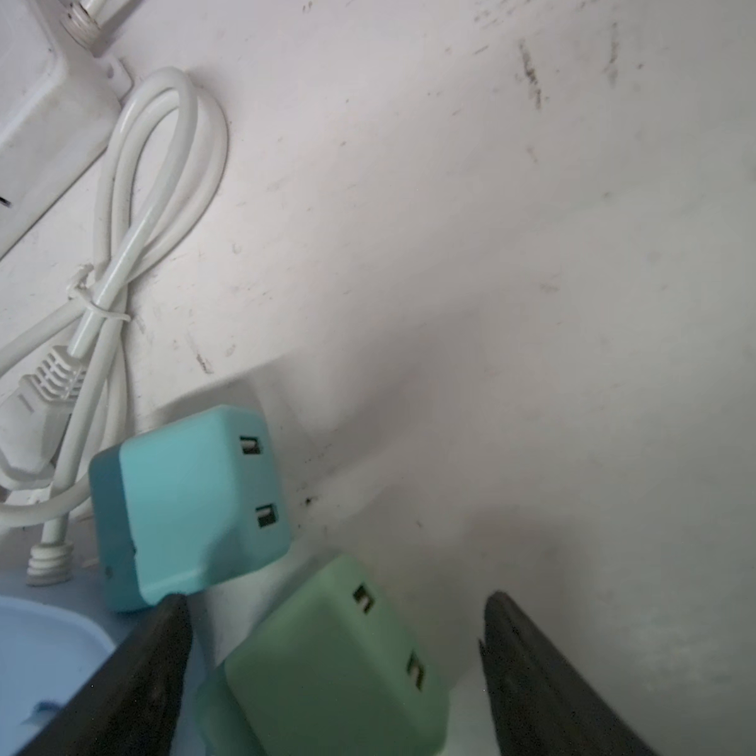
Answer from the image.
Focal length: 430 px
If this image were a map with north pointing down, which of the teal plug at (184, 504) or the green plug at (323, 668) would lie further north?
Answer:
The green plug
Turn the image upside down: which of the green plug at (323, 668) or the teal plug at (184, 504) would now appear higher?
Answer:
The green plug
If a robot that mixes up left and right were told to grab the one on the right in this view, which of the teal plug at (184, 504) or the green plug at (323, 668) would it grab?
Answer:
The teal plug
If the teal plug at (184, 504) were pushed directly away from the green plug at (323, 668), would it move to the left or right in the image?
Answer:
Left
